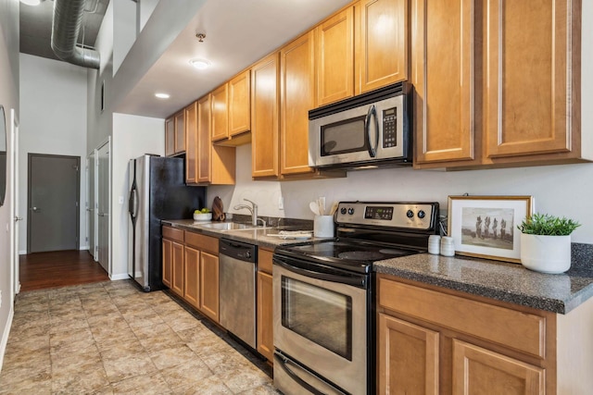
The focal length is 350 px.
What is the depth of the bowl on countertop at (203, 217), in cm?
421.5
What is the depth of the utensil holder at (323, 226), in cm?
251.0
